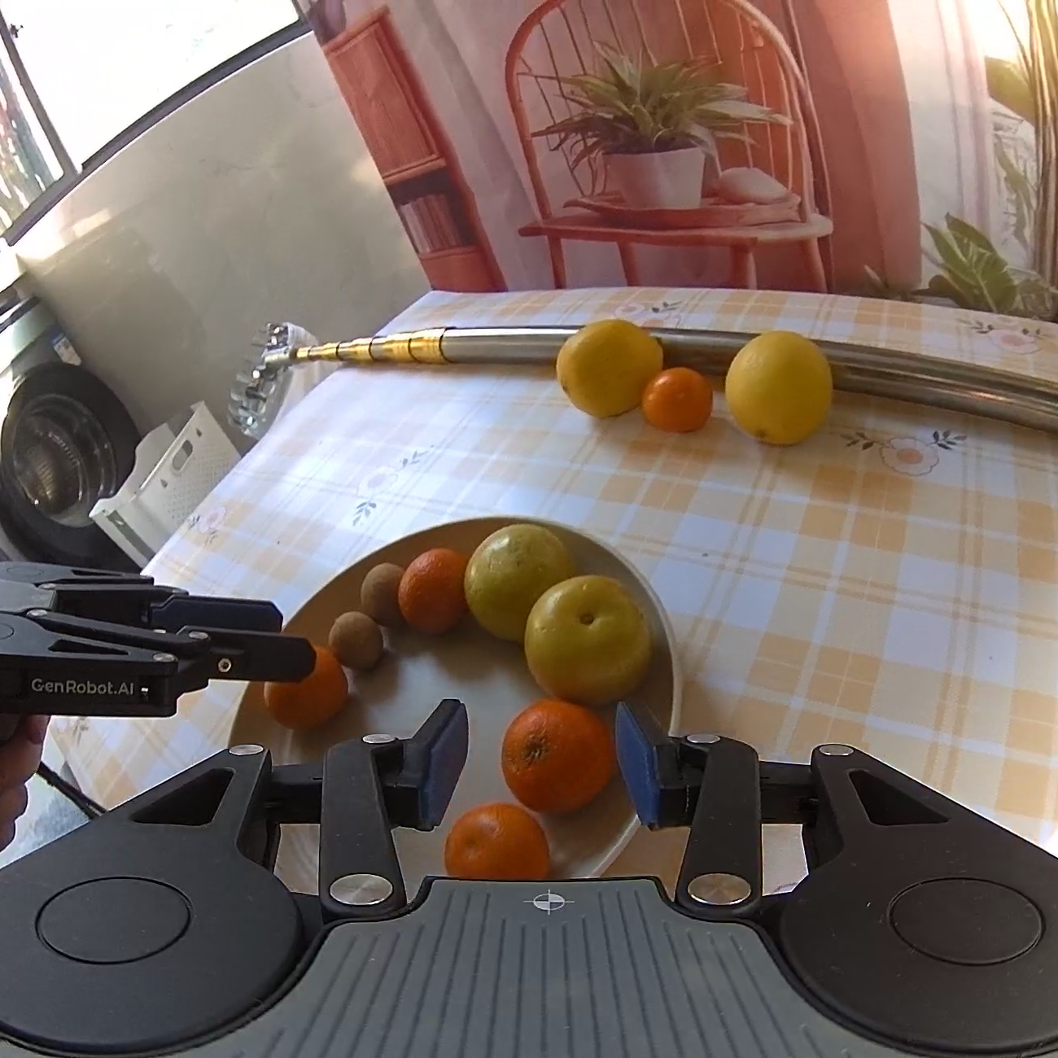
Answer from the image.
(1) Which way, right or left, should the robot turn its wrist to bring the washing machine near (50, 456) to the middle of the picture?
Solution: left
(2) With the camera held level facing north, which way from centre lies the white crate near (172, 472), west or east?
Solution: west
